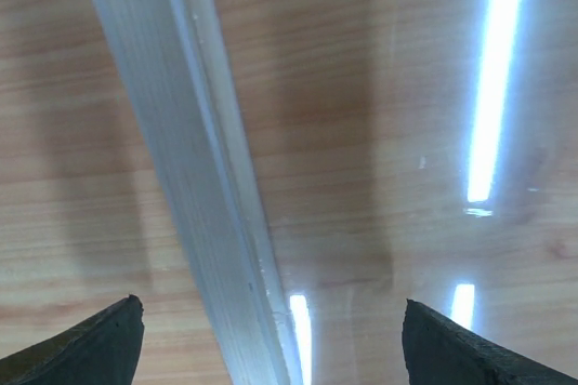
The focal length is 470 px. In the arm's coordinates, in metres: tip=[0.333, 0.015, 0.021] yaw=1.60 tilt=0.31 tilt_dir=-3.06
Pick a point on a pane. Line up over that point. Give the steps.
Pane: at (513, 207)
Spot straight below the gripper: (271, 287)
Gap right in the picture ≈ 0.073 m
Gap up in the picture ≈ 0.032 m
Picture right, in the arm's axes = (cos(yaw), sin(yaw)) = (cos(1.60), sin(1.60)) = (-0.029, 1.000)
Picture up, in the arm's axes = (-sin(yaw), cos(yaw)) = (-1.000, -0.029)
Move = gap right × picture right + gap up × picture up = 0.073 × (-0.029, 1.000) + 0.032 × (-1.000, -0.029) = (-0.034, 0.072) m
Goal = tip + move = (0.333, 0.015) + (-0.034, 0.072) = (0.299, 0.087) m
Distance to move = √((-0.034)² + 0.072²) = 0.080 m
Lined up to begin with (within 0.02 m)? 0.080 ≥ 0.02, so no
